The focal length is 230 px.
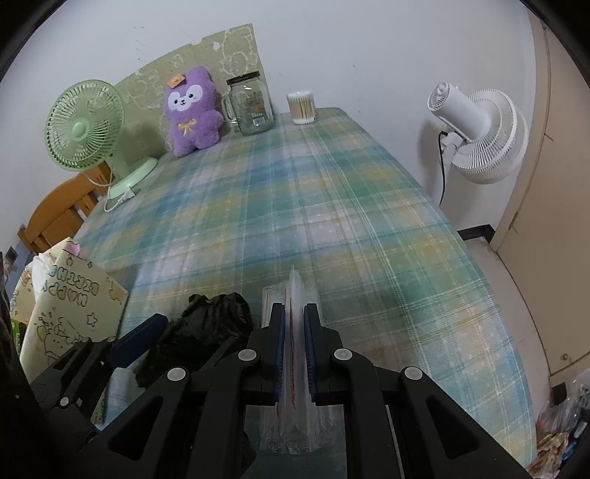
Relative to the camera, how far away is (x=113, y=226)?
0.328 m

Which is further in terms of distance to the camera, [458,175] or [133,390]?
[458,175]

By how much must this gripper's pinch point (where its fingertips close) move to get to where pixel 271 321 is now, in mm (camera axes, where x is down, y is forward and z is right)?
(-5, -29, -11)

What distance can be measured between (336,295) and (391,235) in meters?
0.077

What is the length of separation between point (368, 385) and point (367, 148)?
328 millimetres

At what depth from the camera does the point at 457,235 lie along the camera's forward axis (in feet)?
0.565

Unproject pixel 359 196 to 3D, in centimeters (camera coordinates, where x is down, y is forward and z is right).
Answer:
(-6.1, 23.1, 7.1)

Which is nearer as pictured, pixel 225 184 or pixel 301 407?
pixel 301 407

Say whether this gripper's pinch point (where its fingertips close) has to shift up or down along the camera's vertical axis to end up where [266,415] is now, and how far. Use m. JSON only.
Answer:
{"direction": "down", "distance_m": 0.055}

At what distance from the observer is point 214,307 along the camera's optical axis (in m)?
0.142

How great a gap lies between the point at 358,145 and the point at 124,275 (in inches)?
14.99

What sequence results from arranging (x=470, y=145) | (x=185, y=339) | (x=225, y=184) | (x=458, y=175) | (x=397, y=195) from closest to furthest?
(x=185, y=339), (x=397, y=195), (x=225, y=184), (x=470, y=145), (x=458, y=175)

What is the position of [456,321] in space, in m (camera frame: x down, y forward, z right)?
(0.048, 0.126, 0.116)

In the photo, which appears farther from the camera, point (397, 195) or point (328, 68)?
point (328, 68)

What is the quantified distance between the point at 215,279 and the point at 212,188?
17.0 centimetres

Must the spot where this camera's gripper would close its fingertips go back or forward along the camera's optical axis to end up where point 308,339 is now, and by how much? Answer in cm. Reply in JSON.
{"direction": "back", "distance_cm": 3.9}

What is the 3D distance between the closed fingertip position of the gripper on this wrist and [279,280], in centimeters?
5.6

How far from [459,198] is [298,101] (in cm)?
80.2

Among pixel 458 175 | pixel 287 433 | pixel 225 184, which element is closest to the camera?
pixel 287 433

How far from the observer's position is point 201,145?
0.447m

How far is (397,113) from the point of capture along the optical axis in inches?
20.07

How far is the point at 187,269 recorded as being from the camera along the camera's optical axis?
0.211 meters

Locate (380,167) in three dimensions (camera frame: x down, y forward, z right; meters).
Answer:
(-0.112, 0.264, 0.113)

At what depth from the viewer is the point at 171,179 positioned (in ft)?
1.243

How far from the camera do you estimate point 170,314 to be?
0.584ft

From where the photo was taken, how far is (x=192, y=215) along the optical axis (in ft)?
0.900

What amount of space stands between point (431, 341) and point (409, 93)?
2.141 ft
